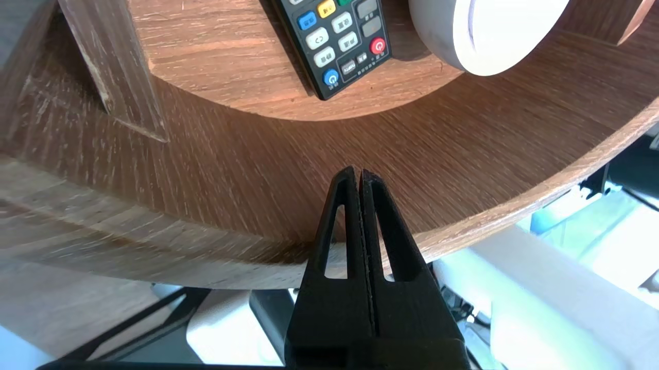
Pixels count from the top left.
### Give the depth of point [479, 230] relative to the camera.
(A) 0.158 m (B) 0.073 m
(A)

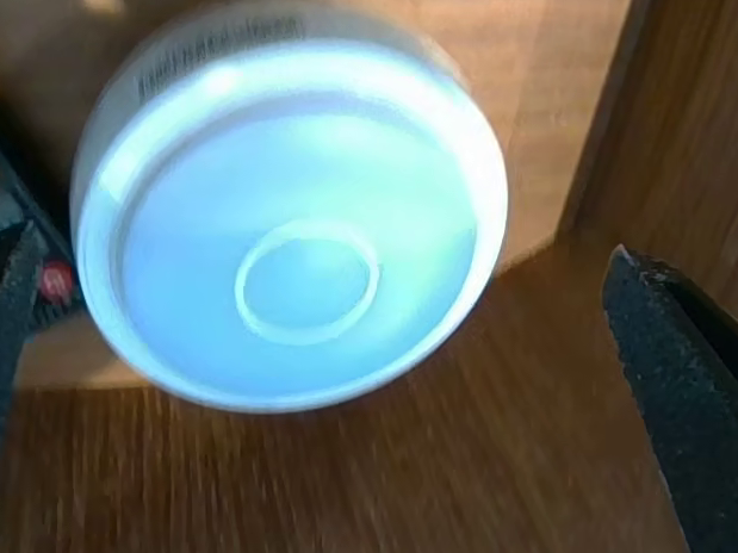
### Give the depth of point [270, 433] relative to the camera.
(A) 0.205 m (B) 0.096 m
(A)

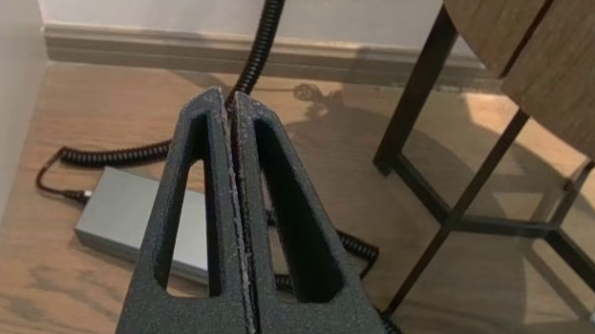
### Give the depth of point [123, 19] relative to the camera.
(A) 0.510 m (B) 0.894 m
(B)

